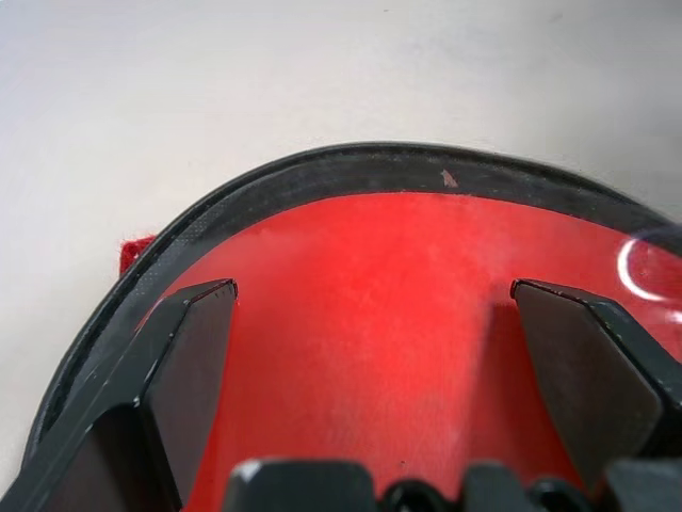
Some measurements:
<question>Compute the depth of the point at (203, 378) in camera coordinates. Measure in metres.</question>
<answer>Approximately 0.079 m</answer>
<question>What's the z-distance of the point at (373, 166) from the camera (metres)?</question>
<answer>Approximately 0.139 m</answer>
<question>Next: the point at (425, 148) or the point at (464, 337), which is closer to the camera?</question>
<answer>The point at (464, 337)</answer>
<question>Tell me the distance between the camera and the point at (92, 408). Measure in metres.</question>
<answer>Approximately 0.056 m</answer>
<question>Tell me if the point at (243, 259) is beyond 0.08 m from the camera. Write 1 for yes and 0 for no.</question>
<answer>1</answer>
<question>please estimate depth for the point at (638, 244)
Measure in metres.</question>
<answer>Approximately 0.120 m</answer>
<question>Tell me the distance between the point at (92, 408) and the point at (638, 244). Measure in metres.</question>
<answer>Approximately 0.137 m</answer>
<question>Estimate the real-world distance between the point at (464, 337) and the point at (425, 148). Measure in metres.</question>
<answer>Approximately 0.068 m</answer>
